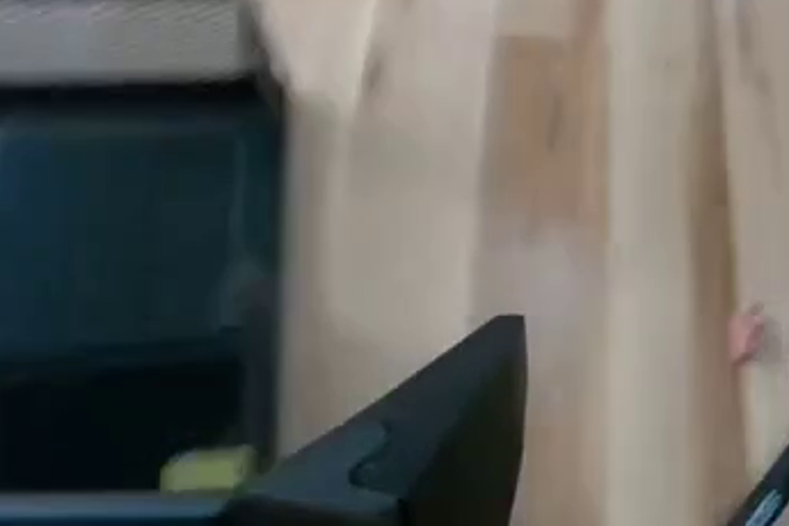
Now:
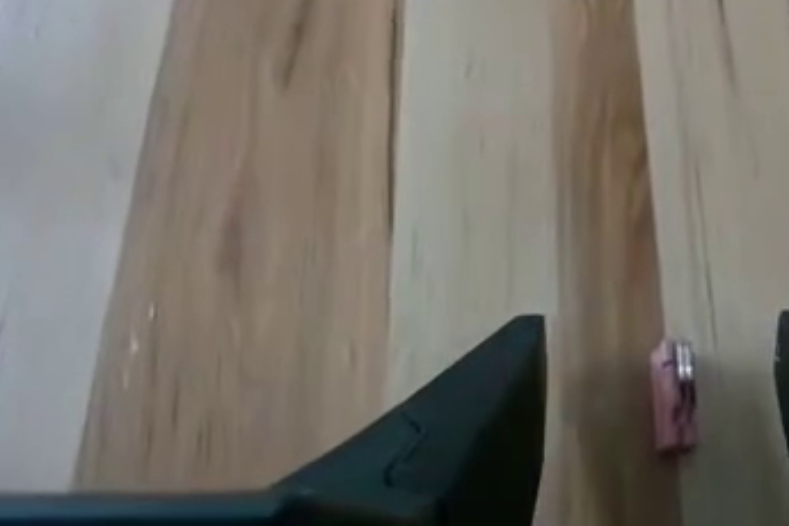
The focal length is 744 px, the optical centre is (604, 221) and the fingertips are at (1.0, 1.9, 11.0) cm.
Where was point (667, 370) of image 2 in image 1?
[748, 317]
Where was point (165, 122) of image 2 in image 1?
[490, 163]
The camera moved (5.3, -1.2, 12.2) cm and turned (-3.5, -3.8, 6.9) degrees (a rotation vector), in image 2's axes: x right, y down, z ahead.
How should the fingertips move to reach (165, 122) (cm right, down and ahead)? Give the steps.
In image 1: (490, 163)
Lens distortion: small
Without the rotation = (490, 163) rotated by (3.5, 3.8, -6.9) degrees = (531, 129)
Shift in x = 531 - 165 = 366 px
Pixels from centre = 531 - 604 = -73 px
Depth = (focal length * move right - pixels from centre * move ahead) / shift = (744 * 5.3 - (-73) * 12.2) / 366 = (3943.2 - (-890.6)) / 366 = 4833.8 / 366 = 13.2 cm
Right of the camera = (x - centre x) * depth / focal length = (165 - 604) * 13.2 / 744 = -7.8 cm
Down from the camera = (y - centre y) * depth / focal length = (122 - 221) * 13.2 / 744 = -1.8 cm
From the fingertips = (right, down, depth) - fingertips = (-7.8, -1.8, 13.2) - (1.0, 1.9, 11.0) = (-8.8, -3.7, 2.2) cm
Is that point where the fingertips would close? no
